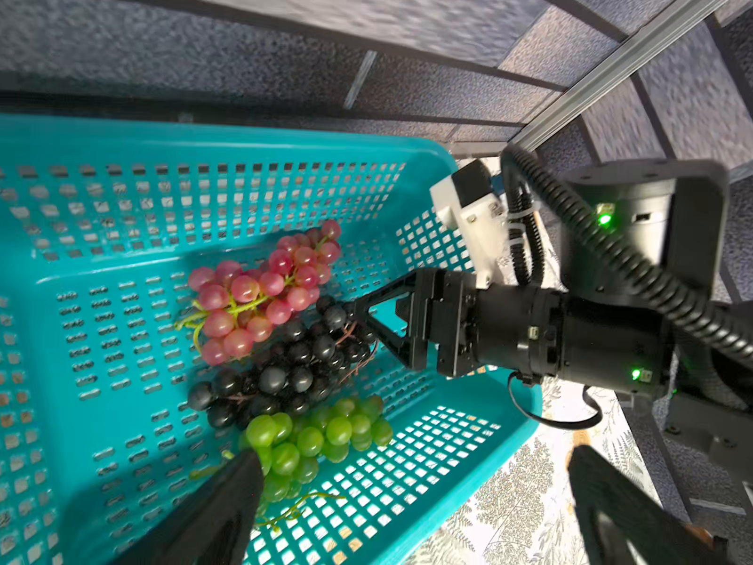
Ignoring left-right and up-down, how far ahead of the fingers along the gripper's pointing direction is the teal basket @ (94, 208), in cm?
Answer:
Approximately 12.3 cm.
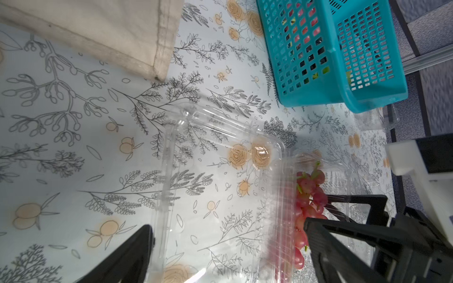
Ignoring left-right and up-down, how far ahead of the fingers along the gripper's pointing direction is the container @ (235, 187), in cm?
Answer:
Approximately 8.9 cm.
